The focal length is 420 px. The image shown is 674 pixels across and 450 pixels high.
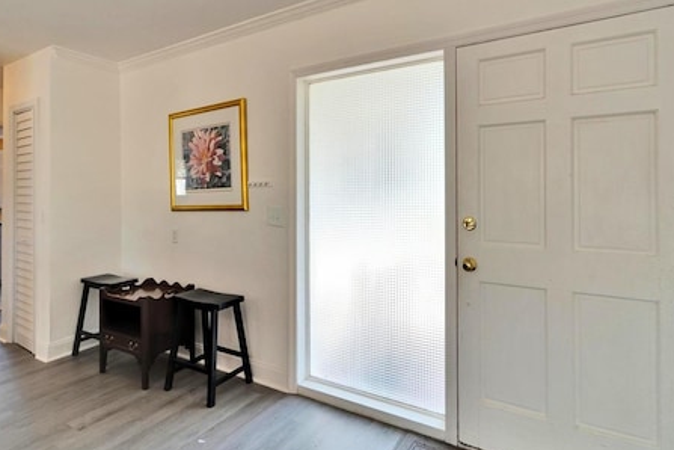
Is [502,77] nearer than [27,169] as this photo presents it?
Yes

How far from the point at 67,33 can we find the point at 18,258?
6.45ft

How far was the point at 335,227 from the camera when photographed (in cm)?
262

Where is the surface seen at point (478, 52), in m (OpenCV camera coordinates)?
(0.68, -0.83, 1.92)

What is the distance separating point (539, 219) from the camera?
185 centimetres

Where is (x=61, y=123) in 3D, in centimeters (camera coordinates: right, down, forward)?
(-218, -82, 330)

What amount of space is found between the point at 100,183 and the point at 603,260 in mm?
3676

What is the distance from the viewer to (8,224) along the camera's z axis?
12.1 ft

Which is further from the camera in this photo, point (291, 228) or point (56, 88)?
point (56, 88)

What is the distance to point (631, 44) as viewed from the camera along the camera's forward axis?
160 cm

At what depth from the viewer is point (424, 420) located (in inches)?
90.9

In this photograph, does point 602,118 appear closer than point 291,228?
Yes

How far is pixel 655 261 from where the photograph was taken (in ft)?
5.37

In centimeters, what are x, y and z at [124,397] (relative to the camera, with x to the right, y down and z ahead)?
(-131, 105, 273)

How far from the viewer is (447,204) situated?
207 cm

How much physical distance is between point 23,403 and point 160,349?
2.55 ft

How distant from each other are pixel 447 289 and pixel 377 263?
0.48 m

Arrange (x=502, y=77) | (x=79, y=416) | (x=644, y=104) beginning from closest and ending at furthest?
(x=644, y=104) → (x=502, y=77) → (x=79, y=416)

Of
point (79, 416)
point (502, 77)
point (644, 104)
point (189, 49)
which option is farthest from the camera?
point (189, 49)

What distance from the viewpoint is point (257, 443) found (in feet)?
7.37

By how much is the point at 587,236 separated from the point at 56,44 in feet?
12.3

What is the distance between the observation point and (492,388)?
80.4 inches

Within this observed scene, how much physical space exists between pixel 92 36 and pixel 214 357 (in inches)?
94.8
